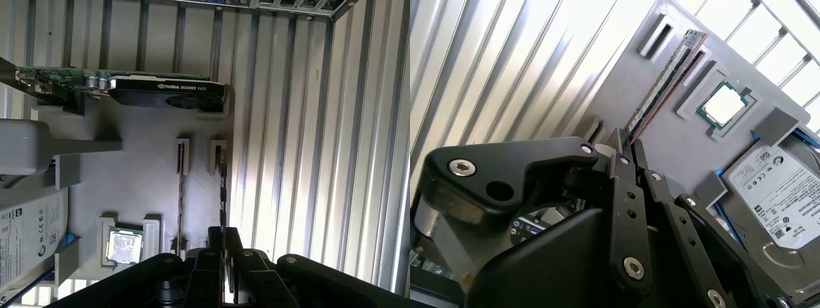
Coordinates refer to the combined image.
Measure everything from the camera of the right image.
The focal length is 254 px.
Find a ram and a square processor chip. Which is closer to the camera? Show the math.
Ram: pixel (666, 74), depth ≈ 14.2 cm
Square processor chip: pixel (725, 103), depth ≈ 24.5 cm
Comparison: 14.2 < 24.5
Closer: ram
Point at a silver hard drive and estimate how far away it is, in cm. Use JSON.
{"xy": [777, 192], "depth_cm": 22.6}
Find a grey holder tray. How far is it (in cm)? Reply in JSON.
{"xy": [666, 147], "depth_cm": 28.1}
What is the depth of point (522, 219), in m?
0.32
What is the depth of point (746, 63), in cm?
23.7
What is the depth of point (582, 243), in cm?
7.1
